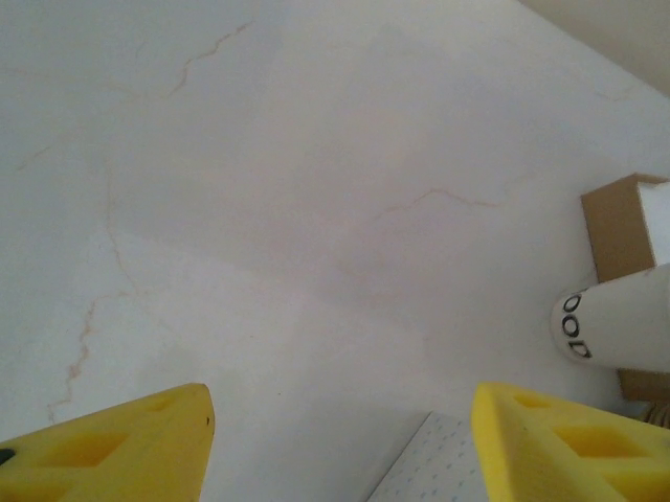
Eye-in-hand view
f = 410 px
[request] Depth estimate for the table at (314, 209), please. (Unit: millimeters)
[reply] The depth is 313 millimeters.
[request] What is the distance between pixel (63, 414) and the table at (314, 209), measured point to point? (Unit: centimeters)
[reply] 20.2 centimeters or so.
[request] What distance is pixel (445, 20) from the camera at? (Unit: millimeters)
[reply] 424 millimeters, roughly.
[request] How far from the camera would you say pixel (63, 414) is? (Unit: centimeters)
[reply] About 22.5 centimeters from the camera.
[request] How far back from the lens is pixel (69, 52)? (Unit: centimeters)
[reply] About 27.8 centimeters from the camera.
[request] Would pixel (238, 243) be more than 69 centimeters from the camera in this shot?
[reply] nope
